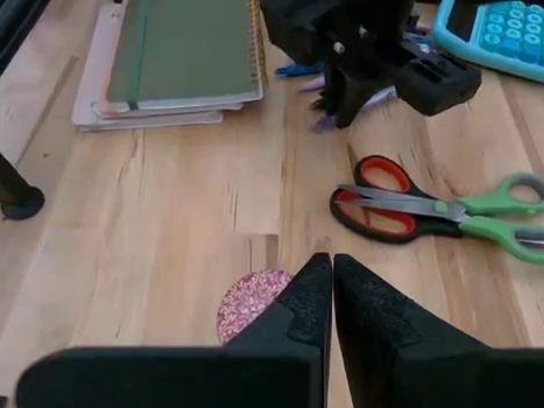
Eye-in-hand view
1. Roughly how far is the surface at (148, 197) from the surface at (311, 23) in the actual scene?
182 millimetres.
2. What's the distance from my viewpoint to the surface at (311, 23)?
211 millimetres.
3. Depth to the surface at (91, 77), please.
368 millimetres.
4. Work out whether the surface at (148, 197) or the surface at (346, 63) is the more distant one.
The surface at (148, 197).
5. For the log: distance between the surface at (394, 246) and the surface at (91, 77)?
316 millimetres.
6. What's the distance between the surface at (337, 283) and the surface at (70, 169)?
302 millimetres.
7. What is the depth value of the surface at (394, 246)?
280 millimetres.
